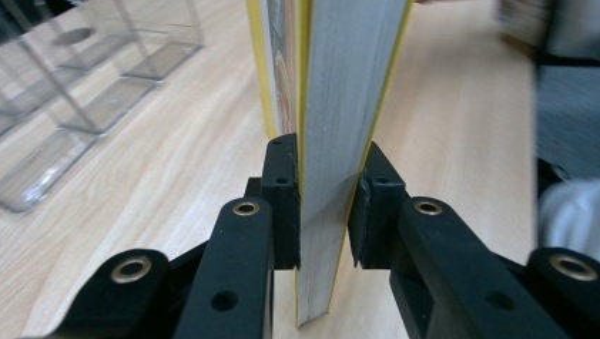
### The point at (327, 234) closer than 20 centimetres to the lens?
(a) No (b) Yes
(b) Yes

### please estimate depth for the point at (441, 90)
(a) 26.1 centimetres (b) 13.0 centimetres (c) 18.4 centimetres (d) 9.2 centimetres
(a) 26.1 centimetres

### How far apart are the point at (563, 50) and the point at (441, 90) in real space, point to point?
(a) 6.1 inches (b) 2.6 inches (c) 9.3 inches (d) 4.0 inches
(d) 4.0 inches

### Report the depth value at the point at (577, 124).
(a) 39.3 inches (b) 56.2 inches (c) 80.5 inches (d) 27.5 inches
(a) 39.3 inches

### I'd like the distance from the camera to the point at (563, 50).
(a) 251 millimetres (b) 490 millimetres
(a) 251 millimetres

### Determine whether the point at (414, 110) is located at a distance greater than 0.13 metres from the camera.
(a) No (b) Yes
(b) Yes

